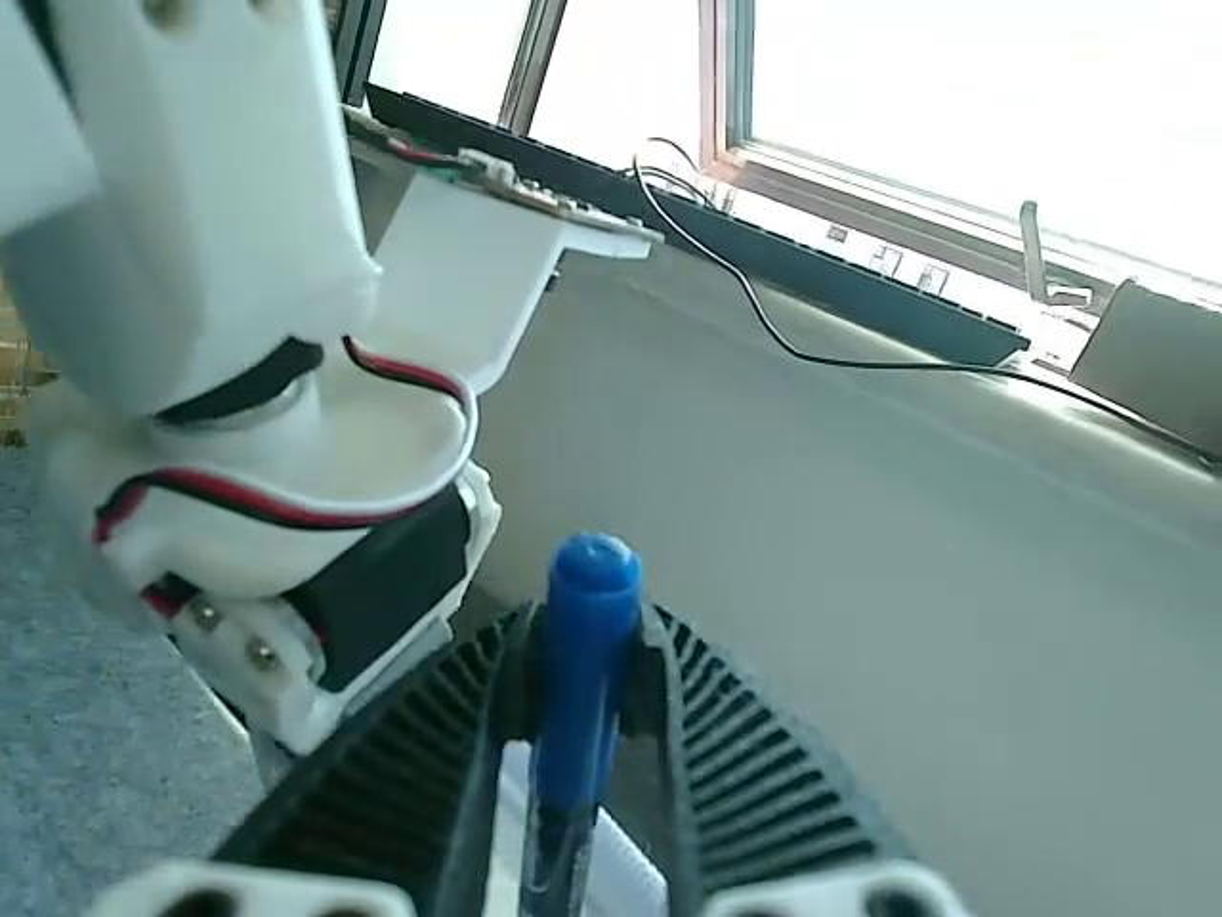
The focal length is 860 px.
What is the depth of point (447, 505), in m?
0.14
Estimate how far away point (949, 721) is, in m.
0.43
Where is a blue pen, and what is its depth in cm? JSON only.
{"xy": [592, 616], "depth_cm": 11.5}
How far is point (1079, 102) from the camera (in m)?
0.75
